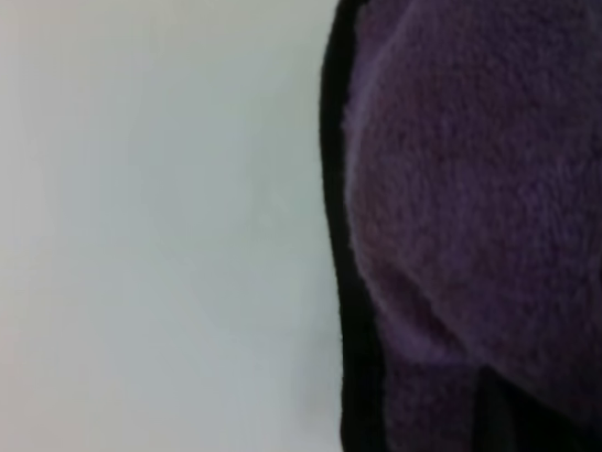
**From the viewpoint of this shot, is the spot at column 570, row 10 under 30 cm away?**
Yes.

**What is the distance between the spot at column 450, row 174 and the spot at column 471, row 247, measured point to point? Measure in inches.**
0.5 in.

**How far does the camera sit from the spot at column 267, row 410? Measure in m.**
0.168 m.

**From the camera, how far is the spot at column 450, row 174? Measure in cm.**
11.4 cm.

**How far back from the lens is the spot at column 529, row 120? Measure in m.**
0.111 m.

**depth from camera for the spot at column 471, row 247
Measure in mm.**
112 mm.

